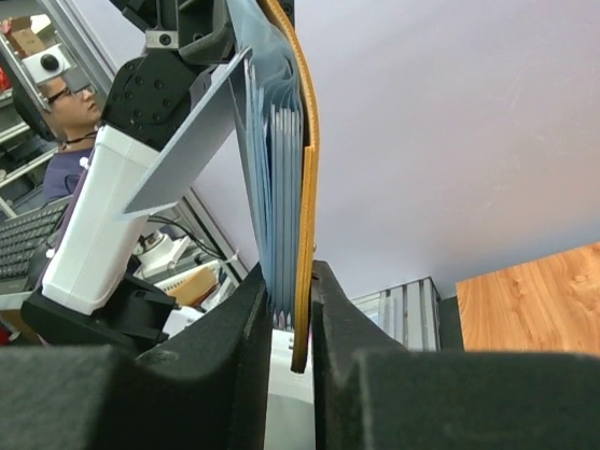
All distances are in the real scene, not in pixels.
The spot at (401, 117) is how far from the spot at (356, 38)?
5.0 in
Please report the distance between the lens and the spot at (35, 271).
22.6 in
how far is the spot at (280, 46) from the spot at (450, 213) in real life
25.4 in
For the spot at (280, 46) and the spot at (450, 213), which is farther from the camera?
the spot at (450, 213)
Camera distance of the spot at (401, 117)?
25.6 in
